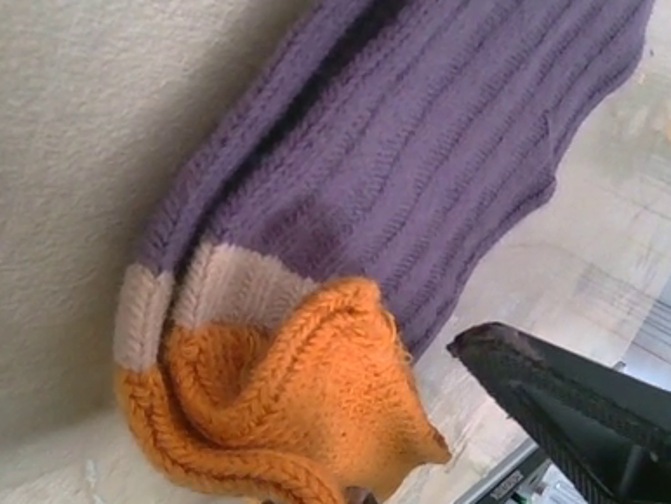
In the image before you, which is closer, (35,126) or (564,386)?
(35,126)

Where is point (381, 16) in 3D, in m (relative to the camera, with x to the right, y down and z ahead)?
(0.006, -0.031, 0.092)

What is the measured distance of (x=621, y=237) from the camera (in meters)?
0.326

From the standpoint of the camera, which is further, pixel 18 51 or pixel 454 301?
pixel 454 301

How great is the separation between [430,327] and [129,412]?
8.5 cm

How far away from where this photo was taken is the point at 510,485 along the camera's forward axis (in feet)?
1.339

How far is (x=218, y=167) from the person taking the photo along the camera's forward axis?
0.081 metres

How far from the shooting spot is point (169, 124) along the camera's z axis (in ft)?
0.257

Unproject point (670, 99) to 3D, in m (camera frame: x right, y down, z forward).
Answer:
(0.128, -0.058, 0.265)

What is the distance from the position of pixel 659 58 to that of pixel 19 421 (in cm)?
22.1

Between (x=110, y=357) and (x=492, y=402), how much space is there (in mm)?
223

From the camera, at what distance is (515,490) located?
41.7 cm

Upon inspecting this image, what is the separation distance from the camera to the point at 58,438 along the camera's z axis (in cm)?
8.8

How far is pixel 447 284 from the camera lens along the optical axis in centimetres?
14.7

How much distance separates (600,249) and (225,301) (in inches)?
10.02

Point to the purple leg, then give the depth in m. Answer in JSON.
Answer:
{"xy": [463, 136], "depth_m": 0.125}

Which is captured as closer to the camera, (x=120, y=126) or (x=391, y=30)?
(x=120, y=126)

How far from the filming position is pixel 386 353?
10.0 centimetres
